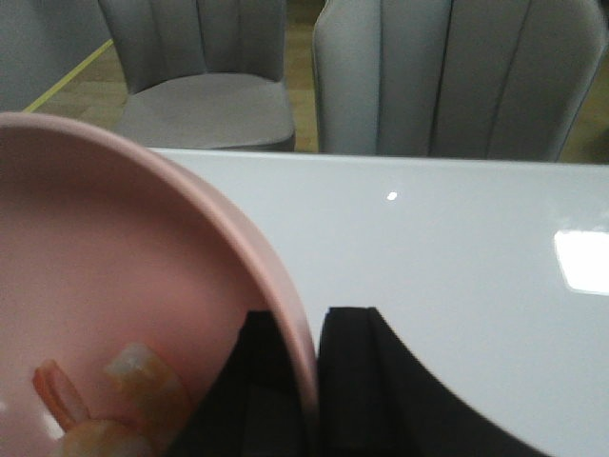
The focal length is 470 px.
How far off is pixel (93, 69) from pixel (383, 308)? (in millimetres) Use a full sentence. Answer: Measured in 3D, the distance from pixel (383, 308) to pixel (93, 69) is 2717 mm.
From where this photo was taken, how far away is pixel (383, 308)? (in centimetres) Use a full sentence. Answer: From the lens, pixel (383, 308) is about 37.9 cm away.
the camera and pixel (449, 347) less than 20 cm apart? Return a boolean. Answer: False
